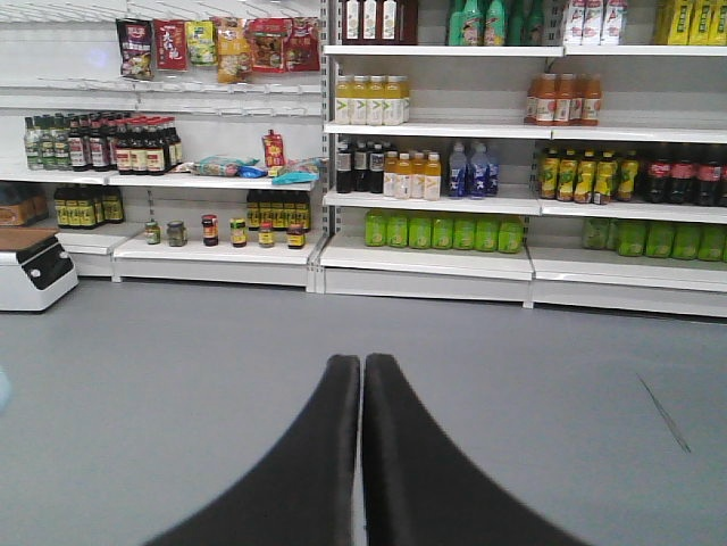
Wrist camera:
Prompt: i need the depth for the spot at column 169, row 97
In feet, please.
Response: 8.6 ft

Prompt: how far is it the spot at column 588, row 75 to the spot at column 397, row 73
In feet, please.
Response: 2.6 ft

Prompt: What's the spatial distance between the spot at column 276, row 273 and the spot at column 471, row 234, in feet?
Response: 2.8 ft

